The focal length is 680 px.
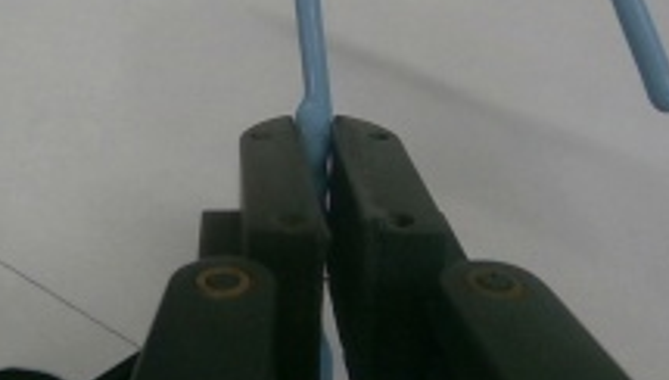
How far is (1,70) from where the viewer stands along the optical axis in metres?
0.157

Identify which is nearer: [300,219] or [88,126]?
[300,219]

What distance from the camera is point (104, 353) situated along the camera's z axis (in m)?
0.144

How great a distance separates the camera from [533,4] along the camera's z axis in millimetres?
167

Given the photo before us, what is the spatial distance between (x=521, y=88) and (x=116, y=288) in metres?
0.103

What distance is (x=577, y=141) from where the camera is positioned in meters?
0.159

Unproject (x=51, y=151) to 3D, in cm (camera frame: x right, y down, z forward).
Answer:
(-6.7, -0.9, 15.3)

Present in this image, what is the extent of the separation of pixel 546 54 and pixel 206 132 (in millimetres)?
82

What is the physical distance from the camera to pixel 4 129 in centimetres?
15.4

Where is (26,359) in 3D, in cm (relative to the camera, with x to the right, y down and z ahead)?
(-6.7, 3.7, 14.3)

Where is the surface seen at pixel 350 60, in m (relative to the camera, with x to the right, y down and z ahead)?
(0.003, -0.031, 0.161)

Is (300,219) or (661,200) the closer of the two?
(300,219)

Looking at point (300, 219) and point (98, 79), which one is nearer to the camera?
point (300, 219)

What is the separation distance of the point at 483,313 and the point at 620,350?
0.322 ft

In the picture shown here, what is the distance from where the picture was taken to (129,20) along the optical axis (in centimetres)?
16.1

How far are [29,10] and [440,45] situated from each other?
103 millimetres

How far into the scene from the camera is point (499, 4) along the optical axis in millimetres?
166

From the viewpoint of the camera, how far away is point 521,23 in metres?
0.165

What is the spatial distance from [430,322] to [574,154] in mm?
100

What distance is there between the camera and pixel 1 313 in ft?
0.476
